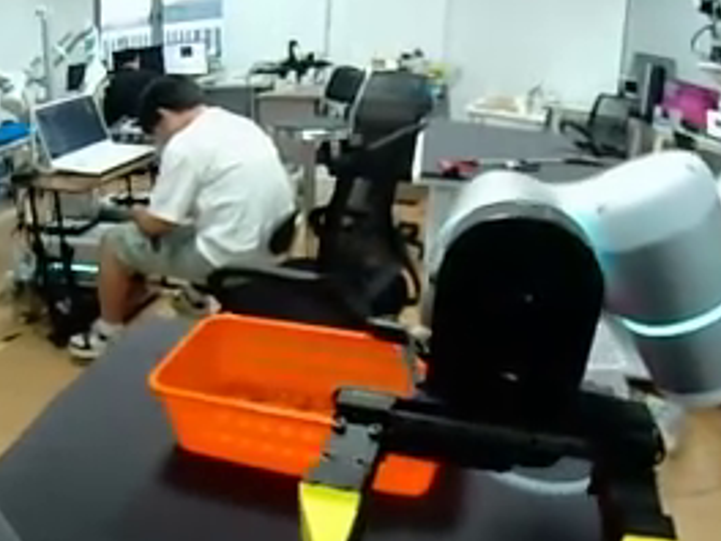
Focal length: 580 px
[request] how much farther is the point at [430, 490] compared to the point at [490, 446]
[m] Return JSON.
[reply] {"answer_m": 0.31}
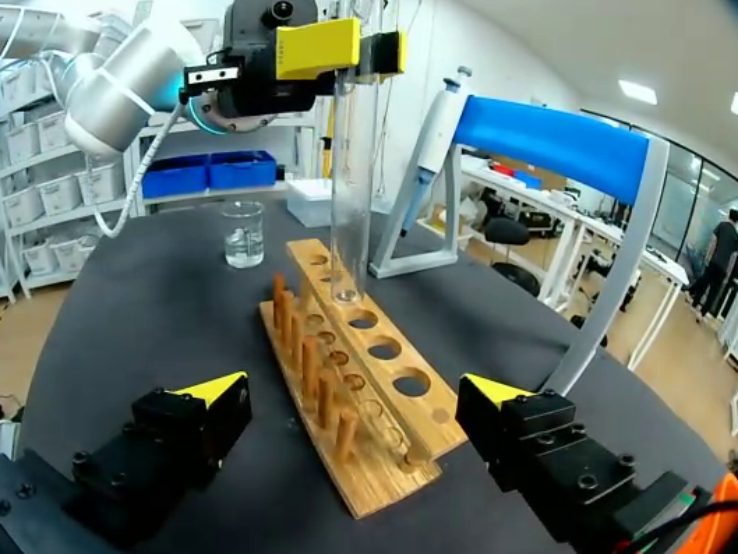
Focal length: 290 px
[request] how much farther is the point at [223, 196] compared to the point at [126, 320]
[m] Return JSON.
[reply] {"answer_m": 1.59}
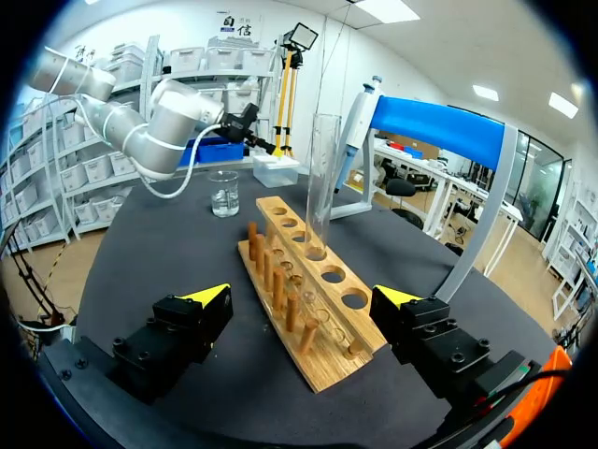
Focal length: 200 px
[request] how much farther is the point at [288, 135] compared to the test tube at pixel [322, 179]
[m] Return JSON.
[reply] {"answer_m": 1.77}
